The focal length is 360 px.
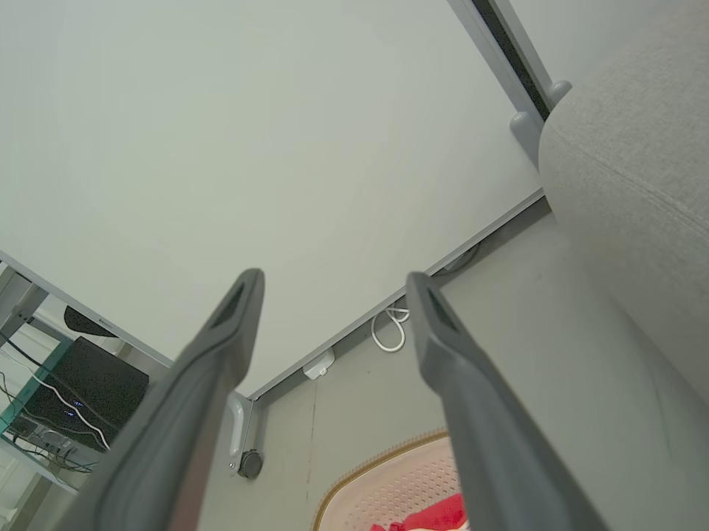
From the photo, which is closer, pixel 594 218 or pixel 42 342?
pixel 594 218

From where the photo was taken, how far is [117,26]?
531mm

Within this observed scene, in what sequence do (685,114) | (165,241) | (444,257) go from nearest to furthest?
(685,114) → (165,241) → (444,257)

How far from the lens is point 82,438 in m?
1.553

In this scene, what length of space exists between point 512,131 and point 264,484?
0.945 metres

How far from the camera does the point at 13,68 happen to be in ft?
1.782

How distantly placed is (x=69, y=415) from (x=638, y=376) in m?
2.065

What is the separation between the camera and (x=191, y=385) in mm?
67

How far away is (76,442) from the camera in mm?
1531

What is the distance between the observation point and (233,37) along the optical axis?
55.8 centimetres

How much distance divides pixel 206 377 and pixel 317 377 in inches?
37.66

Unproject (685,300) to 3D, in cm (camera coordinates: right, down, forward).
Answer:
(22.1, 2.4, 24.1)

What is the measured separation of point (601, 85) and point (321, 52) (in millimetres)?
412

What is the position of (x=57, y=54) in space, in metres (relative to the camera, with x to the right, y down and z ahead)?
(-0.484, -0.345, 0.541)

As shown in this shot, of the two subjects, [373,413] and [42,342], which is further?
[42,342]

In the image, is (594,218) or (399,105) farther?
(399,105)

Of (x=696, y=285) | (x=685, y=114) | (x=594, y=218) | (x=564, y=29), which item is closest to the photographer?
(x=696, y=285)

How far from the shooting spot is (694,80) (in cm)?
26.4

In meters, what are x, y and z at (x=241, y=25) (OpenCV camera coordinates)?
(-0.178, -0.380, 0.549)

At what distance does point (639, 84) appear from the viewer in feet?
1.019

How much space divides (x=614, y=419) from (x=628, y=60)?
429 mm

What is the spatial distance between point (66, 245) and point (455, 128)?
0.818m

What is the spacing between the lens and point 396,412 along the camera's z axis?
2.393 ft
